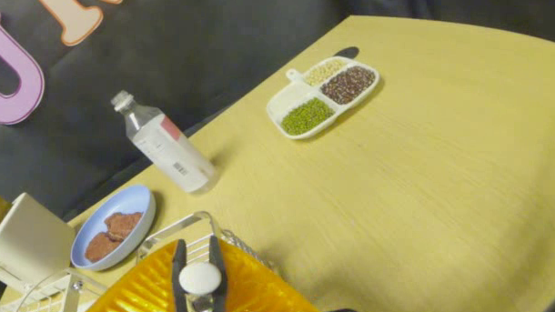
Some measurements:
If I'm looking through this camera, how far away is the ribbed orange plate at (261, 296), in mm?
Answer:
approx. 99mm
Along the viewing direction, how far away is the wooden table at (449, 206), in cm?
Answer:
approx. 21.2cm
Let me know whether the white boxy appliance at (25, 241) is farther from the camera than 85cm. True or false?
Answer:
false
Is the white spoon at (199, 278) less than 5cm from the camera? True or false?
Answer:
false
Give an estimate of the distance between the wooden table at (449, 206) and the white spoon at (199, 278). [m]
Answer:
approx. 0.203m
